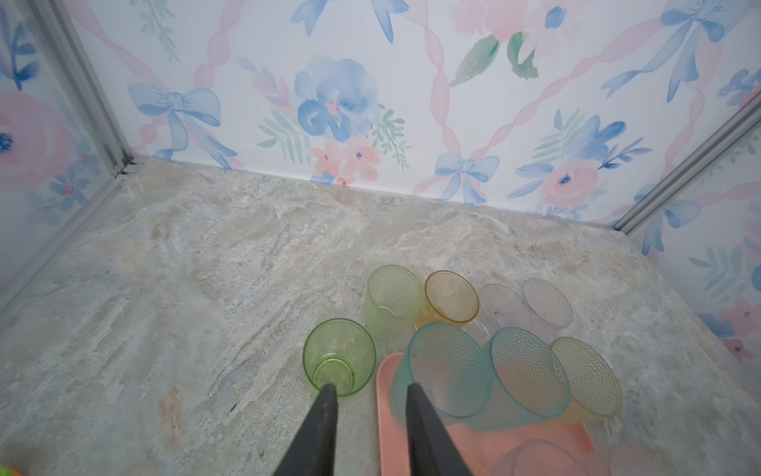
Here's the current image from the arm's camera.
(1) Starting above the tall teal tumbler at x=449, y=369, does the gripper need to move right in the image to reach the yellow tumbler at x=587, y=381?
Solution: yes
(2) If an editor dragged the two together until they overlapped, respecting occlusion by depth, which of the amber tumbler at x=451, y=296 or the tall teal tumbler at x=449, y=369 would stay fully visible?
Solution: the tall teal tumbler
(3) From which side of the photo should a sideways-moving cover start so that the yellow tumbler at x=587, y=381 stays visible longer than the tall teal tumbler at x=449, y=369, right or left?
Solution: left
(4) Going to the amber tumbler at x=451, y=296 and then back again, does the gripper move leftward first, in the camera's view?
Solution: no
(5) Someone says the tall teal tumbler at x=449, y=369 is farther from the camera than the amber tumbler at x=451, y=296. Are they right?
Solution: no
